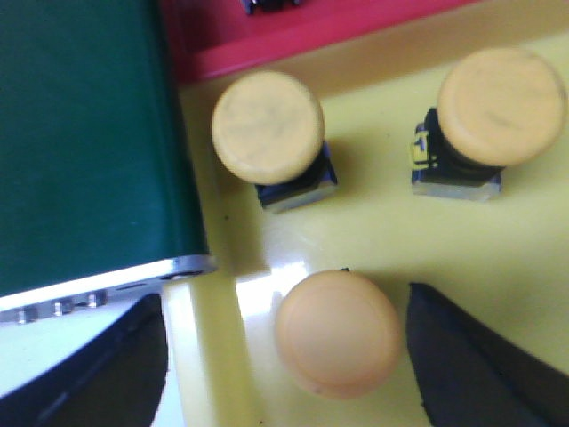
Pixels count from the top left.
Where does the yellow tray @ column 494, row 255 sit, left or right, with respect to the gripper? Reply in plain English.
The yellow tray @ column 494, row 255? right.
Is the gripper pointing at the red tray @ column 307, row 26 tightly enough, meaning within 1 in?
No
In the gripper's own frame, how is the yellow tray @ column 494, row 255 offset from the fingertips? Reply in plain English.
The gripper should go 3.7 in right, 0.9 in down and 3.3 in forward.
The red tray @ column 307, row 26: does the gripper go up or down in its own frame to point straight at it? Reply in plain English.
To aim directly at the red tray @ column 307, row 26, the end effector must shift, in its own frame, up.
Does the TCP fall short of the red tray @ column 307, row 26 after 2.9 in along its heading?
Yes
